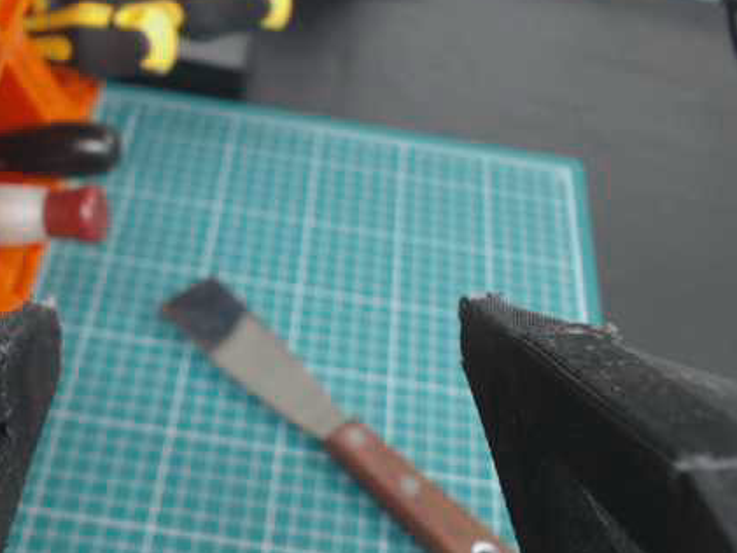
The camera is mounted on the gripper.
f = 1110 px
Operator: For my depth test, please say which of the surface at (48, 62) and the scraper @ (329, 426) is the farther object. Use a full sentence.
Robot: Depth comparison of the surface at (48, 62) and the scraper @ (329, 426): the farther is the scraper @ (329, 426).
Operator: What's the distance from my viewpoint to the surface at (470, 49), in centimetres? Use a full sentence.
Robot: The z-distance from the camera to the surface at (470, 49) is 75.4 cm.
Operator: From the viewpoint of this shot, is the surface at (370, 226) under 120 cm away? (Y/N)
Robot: Y
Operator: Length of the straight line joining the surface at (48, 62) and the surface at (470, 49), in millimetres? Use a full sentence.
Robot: The estimated distance from the surface at (470, 49) to the surface at (48, 62) is 401 mm.
